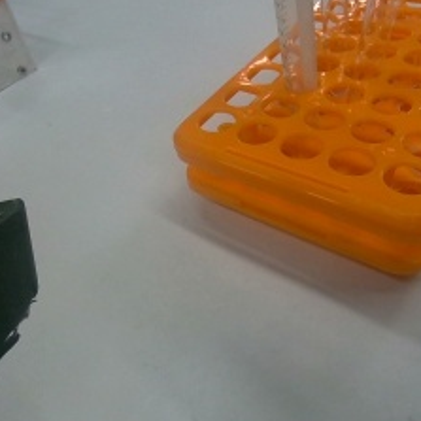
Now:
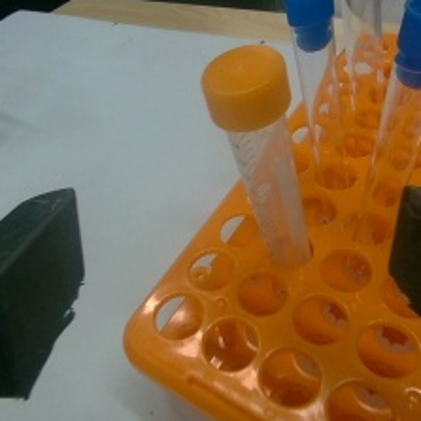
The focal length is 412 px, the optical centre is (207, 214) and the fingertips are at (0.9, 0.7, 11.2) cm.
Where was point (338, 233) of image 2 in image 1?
[340, 74]
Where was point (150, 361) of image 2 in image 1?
[195, 144]
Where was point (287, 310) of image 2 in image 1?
[301, 113]
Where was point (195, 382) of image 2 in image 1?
[231, 152]
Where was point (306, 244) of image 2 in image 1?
[315, 80]
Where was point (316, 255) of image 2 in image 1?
[321, 86]
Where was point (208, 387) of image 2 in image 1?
[241, 153]
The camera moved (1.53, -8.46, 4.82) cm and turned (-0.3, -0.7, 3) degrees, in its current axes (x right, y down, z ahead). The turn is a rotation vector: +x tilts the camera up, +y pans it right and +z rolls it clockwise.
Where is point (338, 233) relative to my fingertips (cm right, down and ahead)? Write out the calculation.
Match in image 1: (340, 74)
Lens distortion: small
Corrected for the turn = (340, 74) rotated by (0.3, 0.7, -3) degrees = (338, 64)
Parallax in y = 64 - 233 = -169 px
Pixels from centre = 64 - 214 = -150 px
Depth = (focal length * move down - pixels from centre * move ahead) / parallax = (412 * (-8.46) - (-150) * 4.82) / (-169) = (-3485.52 - (-723)) / (-169) = -2762.52 / (-169) = 16.3 cm
Right of the camera = (x - centre x) * depth / focal length = (338 - 207) * 16.3 / 412 = 5.2 cm
Down from the camera = (y - centre y) * depth / focal length = (233 - 214) * 16.3 / 412 = 0.8 cm
Offset = (right, down, depth) - fingertips = (5.2, 0.8, 16.3) - (0.9, 0.7, 11.2) = (4.3, 0.1, 5.1) cm
Between the fingers? no
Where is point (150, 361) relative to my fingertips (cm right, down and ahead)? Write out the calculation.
Match in image 1: (195, 144)
Lens distortion: small
Corrected for the turn = (195, 144) rotated by (0.3, 0.7, -3) degrees = (196, 142)
Parallax in y = 142 - 361 = -219 px
Pixels from centre = 142 - 214 = -72 px
Depth = (focal length * move down - pixels from centre * move ahead) / parallax = (412 * (-8.46) - (-72) * 4.82) / (-219) = (-3485.52 - (-347.04)) / (-219) = -3138.48 / (-219) = 14.3 cm
Right of the camera = (x - centre x) * depth / focal length = (150 - 207) * 14.3 / 412 = -2.0 cm
Down from the camera = (y - centre y) * depth / focal length = (361 - 214) * 14.3 / 412 = 5.1 cm
Offset = (right, down, depth) - fingertips = (-2.0, 5.1, 14.3) - (0.9, 0.7, 11.2) = (-2.9, 4.4, 3.1) cm
Between the fingers? no
